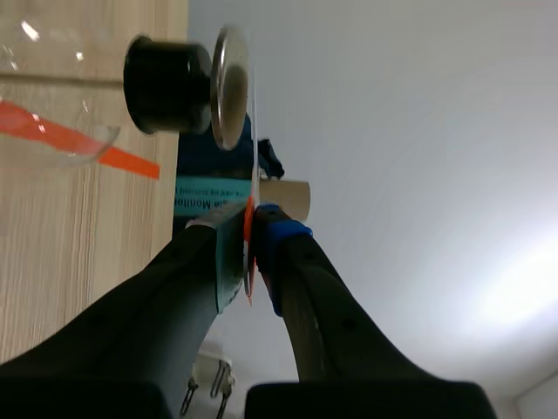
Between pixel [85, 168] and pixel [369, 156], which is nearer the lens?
Looks like pixel [85, 168].
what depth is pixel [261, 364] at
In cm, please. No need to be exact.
The depth is 212 cm.
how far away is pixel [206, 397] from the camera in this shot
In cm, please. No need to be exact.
223 cm or so.
